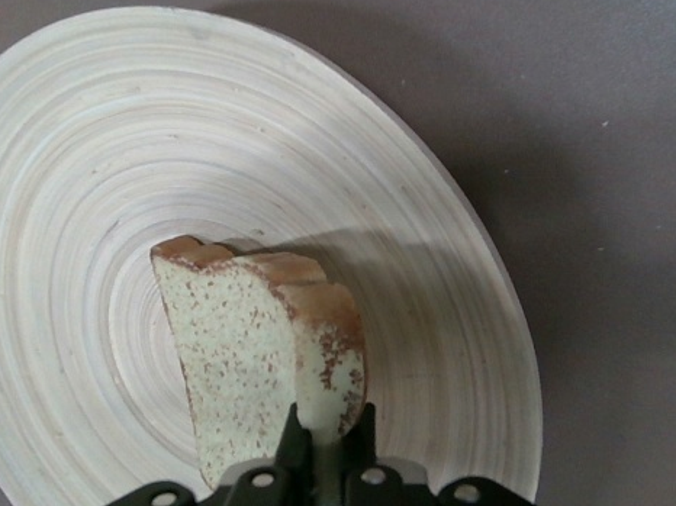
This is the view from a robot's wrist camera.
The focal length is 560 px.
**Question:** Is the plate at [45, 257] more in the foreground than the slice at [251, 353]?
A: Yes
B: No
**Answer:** B

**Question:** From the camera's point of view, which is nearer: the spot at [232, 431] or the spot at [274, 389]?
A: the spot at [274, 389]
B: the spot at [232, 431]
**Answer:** A

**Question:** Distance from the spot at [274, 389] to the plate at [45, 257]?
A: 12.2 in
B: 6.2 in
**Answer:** B

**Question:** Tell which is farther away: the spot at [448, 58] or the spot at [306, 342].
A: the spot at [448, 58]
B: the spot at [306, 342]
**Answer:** A

